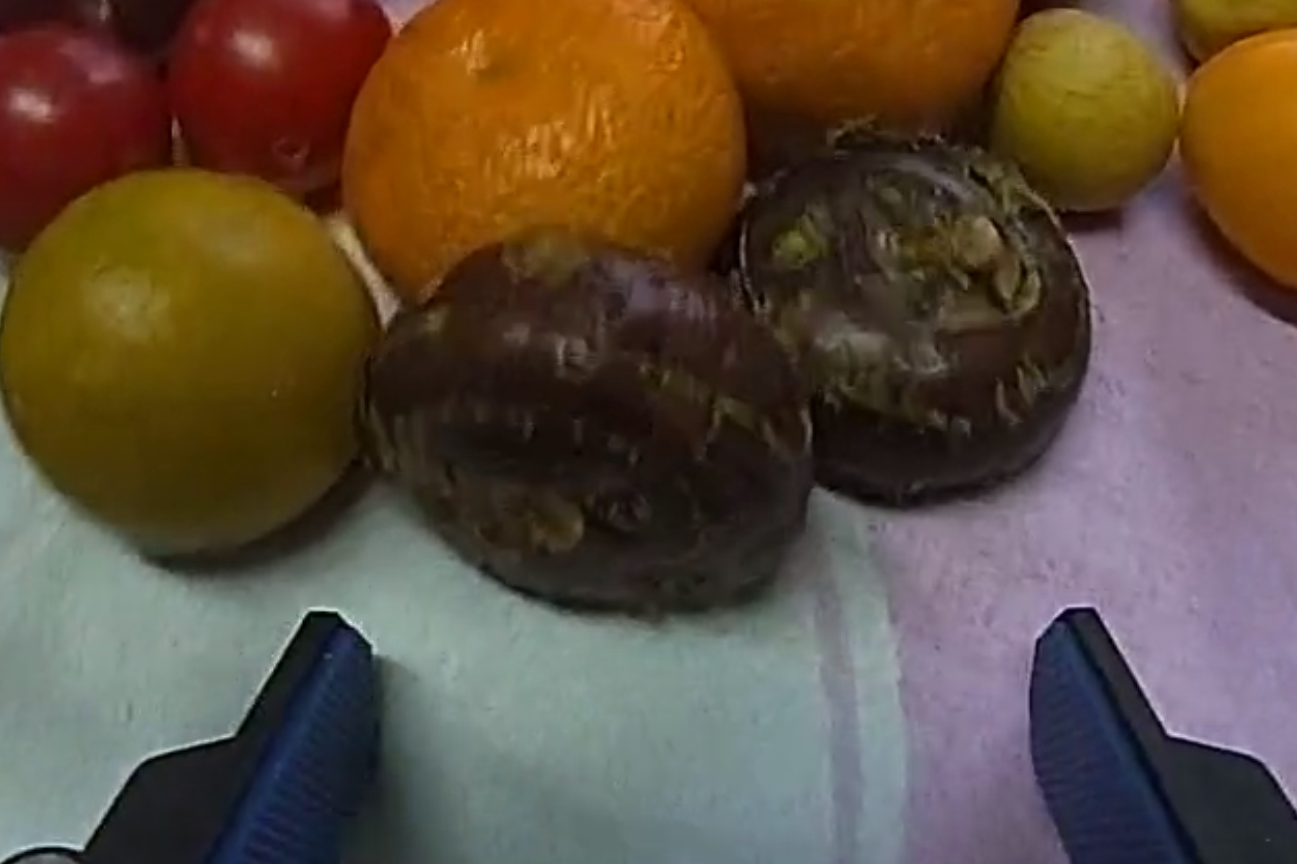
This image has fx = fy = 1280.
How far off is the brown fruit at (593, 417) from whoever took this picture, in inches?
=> About 4.1 in.
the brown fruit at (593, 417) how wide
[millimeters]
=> About 40 mm.
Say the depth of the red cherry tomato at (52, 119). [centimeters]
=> About 13.5 cm.
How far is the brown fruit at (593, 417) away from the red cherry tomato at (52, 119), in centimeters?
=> About 8.1 cm.
